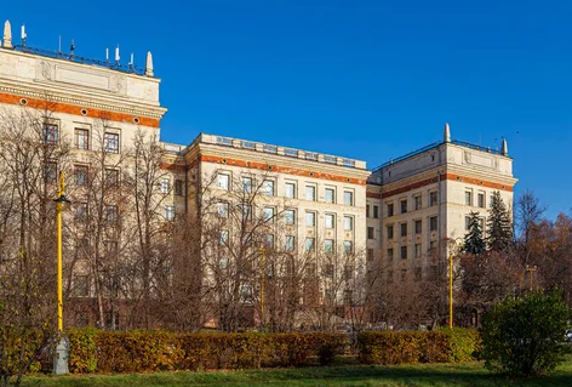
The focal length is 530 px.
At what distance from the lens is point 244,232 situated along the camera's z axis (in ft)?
86.9

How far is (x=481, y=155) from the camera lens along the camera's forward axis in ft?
188

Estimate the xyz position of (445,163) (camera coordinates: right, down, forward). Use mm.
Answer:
(16157, -3055, 54177)

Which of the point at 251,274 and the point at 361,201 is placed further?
the point at 361,201

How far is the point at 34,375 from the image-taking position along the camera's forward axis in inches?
529

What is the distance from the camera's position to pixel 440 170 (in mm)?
54563

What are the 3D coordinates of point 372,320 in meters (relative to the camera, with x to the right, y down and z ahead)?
(4.85, 7.12, 29.64)

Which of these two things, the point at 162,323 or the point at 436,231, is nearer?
the point at 162,323

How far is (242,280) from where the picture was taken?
24721 mm

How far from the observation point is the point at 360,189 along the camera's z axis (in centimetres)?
5602

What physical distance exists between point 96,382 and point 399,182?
2002 inches

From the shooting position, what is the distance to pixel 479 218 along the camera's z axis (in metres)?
49.5

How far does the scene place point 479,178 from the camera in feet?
185

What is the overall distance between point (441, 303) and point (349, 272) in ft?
23.1

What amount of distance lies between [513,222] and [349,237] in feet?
50.9

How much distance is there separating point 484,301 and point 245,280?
17511 mm

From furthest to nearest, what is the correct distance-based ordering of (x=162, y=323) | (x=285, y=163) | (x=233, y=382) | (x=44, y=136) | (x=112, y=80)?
(x=285, y=163)
(x=112, y=80)
(x=44, y=136)
(x=162, y=323)
(x=233, y=382)

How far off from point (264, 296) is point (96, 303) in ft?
25.9

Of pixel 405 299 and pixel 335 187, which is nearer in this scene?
pixel 405 299

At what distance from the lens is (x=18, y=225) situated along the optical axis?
2668 cm

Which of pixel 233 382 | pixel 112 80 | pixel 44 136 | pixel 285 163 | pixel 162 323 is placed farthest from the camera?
pixel 285 163

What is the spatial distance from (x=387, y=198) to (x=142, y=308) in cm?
4346

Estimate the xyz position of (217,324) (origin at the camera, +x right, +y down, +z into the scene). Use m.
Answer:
(-3.10, 5.94, 24.07)
